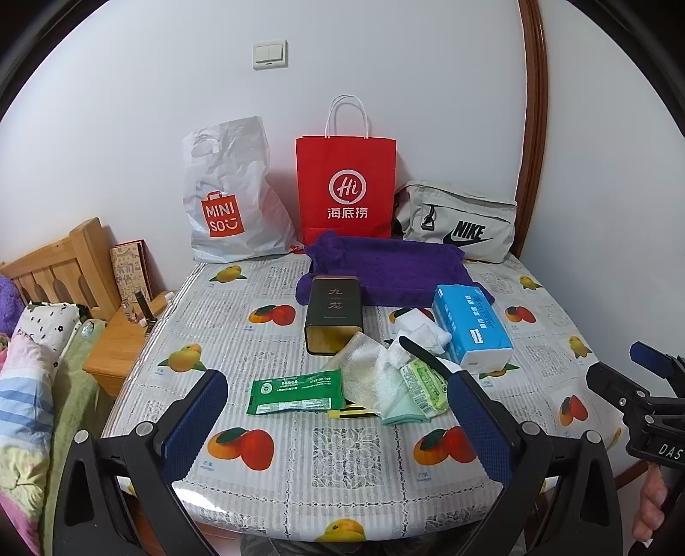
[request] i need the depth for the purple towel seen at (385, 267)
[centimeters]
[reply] 57.8
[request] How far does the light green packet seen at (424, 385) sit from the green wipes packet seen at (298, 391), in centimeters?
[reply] 15.4
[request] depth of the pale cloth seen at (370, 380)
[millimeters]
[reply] 307
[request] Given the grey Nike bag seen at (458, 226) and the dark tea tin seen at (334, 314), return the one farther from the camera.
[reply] grey Nike bag
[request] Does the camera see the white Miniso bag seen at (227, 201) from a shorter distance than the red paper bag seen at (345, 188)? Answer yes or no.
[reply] Yes
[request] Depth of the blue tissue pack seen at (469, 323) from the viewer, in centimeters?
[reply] 35.7
